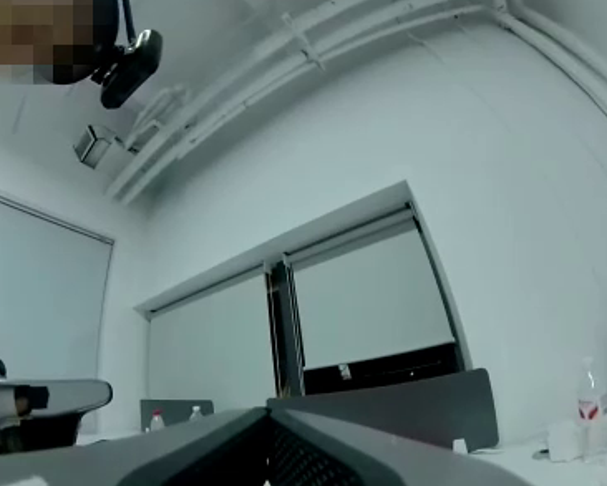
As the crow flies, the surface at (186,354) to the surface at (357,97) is 1.9m.
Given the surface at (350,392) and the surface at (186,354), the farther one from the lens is the surface at (186,354).
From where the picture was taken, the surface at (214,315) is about 1.4m away.
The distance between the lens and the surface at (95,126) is 1.7m.
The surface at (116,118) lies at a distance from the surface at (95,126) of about 0.7m.
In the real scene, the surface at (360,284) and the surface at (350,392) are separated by 0.5m, point to point.
